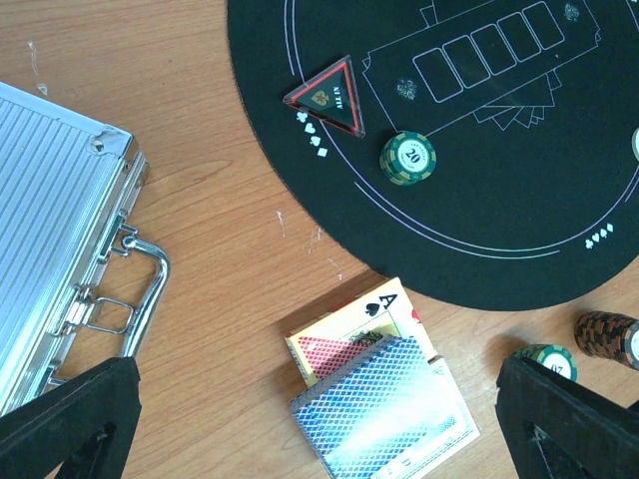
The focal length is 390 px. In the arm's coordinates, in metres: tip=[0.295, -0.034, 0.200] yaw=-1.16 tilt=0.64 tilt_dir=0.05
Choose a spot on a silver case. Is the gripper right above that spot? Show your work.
Silver case: at (72, 169)
Where the gripper would land: (250, 332)
Offset right in the image ≈ -0.101 m
Offset up in the image ≈ 0.090 m
Image right, in the arm's axes = (cos(yaw), sin(yaw)) = (cos(-1.16), sin(-1.16)) = (0.399, -0.917)
Image up, in the arm's axes = (-sin(yaw), cos(yaw)) = (0.917, 0.399)
Move = offset right × image right + offset up × image up = -0.101 × (0.399, -0.917) + 0.090 × (0.917, 0.399) = (0.042, 0.129) m
New position = tip + move = (0.295, -0.034) + (0.042, 0.129) = (0.337, 0.095) m
Distance to move = √(0.042² + 0.129²) = 0.136 m
Lined up (within 0.02 m)? 0.136 ≥ 0.02, so no
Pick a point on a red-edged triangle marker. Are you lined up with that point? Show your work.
Red-edged triangle marker: at (326, 97)
Where the gripper would land: (250, 332)
Offset right in the image ≈ 0.055 m
Offset up in the image ≈ 0.182 m
Image right, in the arm's axes = (cos(yaw), sin(yaw)) = (cos(-1.16), sin(-1.16)) = (0.399, -0.917)
Image up, in the arm's axes = (-sin(yaw), cos(yaw)) = (0.917, 0.399)
Move = offset right × image right + offset up × image up = 0.055 × (0.399, -0.917) + 0.182 × (0.917, 0.399) = (0.189, 0.022) m
New position = tip + move = (0.295, -0.034) + (0.189, 0.022) = (0.484, -0.012) m
Distance to move = √(0.189² + 0.022²) = 0.190 m
Lined up (within 0.02 m)? 0.190 ≥ 0.02, so no
